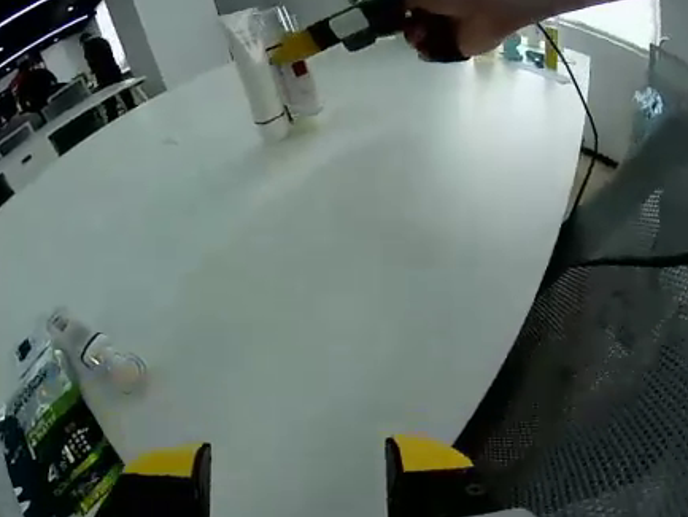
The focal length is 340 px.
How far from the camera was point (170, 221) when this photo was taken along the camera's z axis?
1.061ft

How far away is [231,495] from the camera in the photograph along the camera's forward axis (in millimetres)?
137

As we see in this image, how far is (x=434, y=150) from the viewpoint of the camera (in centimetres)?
36.4

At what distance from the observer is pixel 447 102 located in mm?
481

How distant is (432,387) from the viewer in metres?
0.175

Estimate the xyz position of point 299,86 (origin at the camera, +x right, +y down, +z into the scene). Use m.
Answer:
(-0.038, -0.171, 0.301)

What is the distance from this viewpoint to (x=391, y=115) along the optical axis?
0.452 m

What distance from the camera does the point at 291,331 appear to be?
21.1 centimetres

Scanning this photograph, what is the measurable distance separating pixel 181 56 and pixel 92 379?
114.37 inches

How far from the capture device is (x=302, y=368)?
0.627 feet

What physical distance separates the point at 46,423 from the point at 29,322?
0.157 meters

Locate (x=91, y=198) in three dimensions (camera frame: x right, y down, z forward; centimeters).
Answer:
(-39.7, -10.9, 42.0)

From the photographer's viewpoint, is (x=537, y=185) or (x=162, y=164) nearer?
(x=537, y=185)

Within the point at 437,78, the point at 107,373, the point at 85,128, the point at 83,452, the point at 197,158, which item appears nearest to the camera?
the point at 83,452

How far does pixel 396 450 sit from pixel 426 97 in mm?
541

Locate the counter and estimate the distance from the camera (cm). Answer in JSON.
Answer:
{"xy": [310, 253], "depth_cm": 26.1}

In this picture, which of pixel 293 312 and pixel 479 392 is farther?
pixel 293 312

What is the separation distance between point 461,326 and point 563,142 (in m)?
0.364
